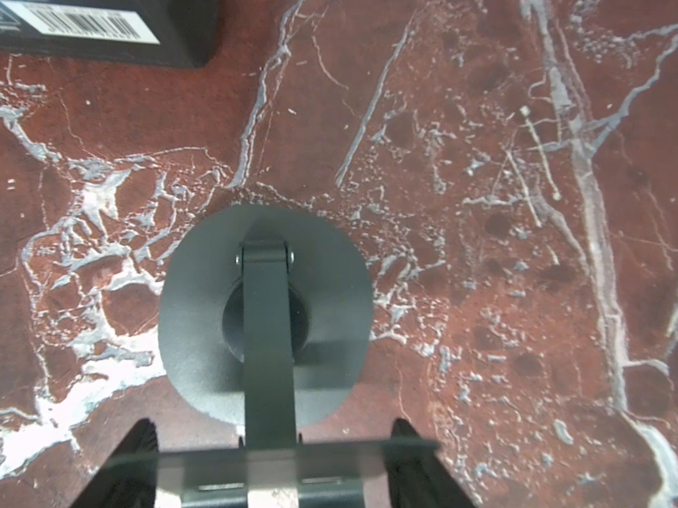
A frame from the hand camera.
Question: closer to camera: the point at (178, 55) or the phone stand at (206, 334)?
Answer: The point at (178, 55)

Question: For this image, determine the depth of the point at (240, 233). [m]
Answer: ~0.141 metres

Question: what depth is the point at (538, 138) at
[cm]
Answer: ~16.3 centimetres

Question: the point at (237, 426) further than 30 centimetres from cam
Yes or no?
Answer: No

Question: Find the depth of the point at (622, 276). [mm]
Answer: ~171 millimetres

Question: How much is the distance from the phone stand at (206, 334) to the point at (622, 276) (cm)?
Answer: ~16.4 centimetres

